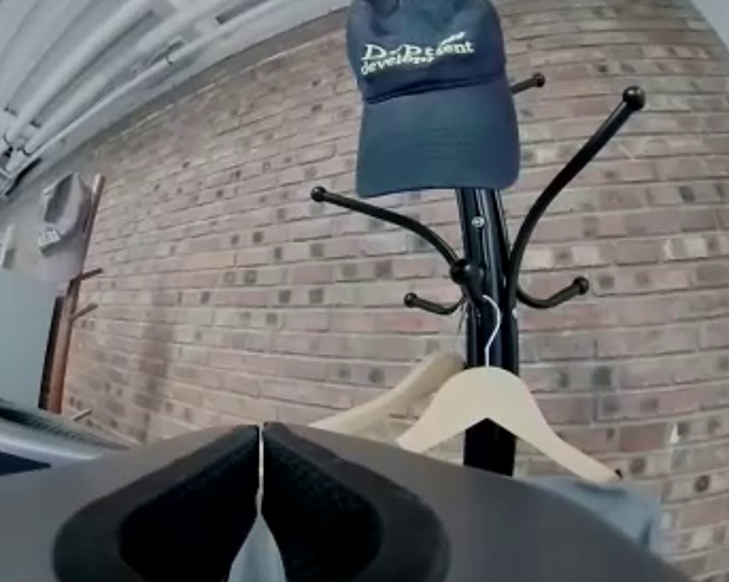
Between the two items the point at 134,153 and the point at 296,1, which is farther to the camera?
the point at 134,153

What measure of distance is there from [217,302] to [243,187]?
376 mm

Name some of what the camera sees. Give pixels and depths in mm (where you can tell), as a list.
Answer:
- wooden hanger (504,421)
- black coat rack (489,283): 358 mm
- navy cap (428,79): 203 mm

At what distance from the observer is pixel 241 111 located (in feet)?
3.313

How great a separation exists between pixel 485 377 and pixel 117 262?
1346mm

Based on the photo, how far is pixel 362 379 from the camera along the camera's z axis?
72.0 centimetres

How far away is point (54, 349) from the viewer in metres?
1.035

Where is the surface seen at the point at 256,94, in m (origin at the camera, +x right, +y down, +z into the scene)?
(-0.365, -0.731, 1.009)

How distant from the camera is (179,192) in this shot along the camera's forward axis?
3.339ft

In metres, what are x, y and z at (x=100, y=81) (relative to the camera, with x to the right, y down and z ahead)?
(-1.207, -1.031, 1.005)

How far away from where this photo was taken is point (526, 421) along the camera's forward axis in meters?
0.287

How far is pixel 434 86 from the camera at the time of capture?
204mm

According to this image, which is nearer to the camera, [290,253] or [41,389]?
[290,253]

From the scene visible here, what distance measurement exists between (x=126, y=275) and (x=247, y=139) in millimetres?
715

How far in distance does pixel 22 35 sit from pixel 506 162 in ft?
8.049

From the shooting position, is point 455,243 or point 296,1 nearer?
point 455,243

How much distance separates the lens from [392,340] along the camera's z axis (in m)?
0.721

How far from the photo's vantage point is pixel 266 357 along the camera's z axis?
789 millimetres
